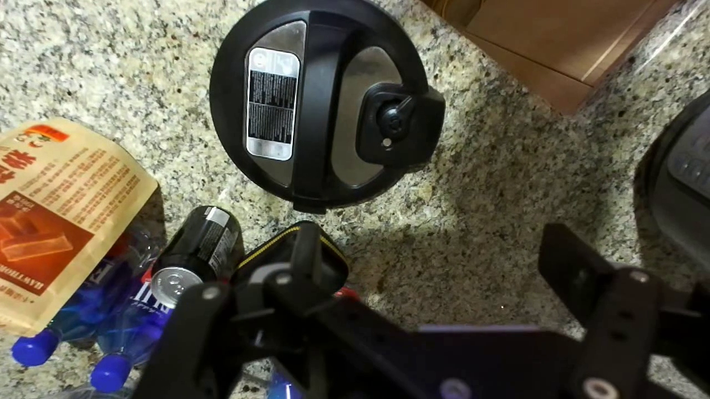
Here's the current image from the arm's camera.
The distance from the camera to the lid near (321, 111) is 38.8 centimetres.
The cooker near (685, 177) is at a depth of 39.9 centimetres.
How much farther the surface at (135, 127) is than the surface at (621, 285) from the camera: 33.7 centimetres.
Looking through the camera, the surface at (667, 47) is about 42.1 centimetres away.
From where the picture was taken, the surface at (325, 318) is about 9.0 centimetres away.
In camera coordinates, the surface at (61, 229) has a depth of 36.7 centimetres.
Comparing the surface at (311, 257) with the surface at (514, 234), the nearer to the camera is the surface at (311, 257).
